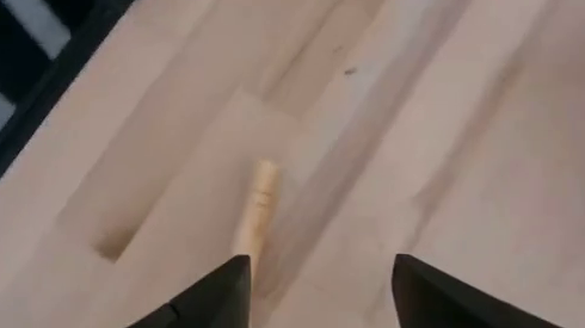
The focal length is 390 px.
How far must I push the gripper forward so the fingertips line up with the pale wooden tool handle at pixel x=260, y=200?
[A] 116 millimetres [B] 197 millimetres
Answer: A
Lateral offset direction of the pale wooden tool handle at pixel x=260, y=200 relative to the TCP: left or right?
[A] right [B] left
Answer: B
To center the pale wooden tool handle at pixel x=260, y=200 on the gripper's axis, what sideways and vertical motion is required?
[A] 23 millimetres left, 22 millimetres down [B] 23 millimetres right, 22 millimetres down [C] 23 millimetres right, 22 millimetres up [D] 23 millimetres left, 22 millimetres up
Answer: A
